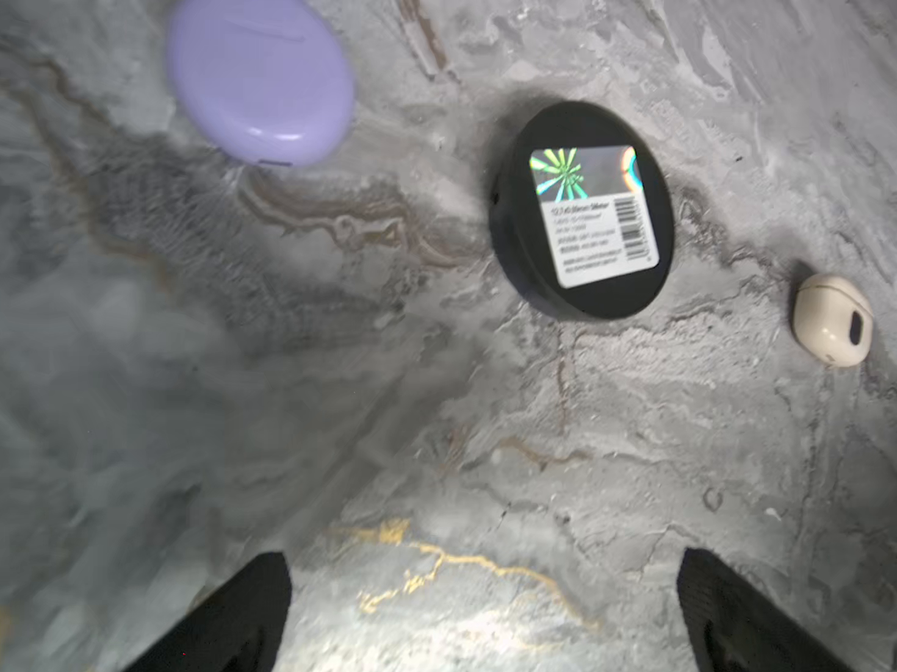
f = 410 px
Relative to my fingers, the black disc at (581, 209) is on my right.
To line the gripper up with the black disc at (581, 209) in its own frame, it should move 36 mm right and 61 mm up.
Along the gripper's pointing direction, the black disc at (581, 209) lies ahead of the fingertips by 103 mm.
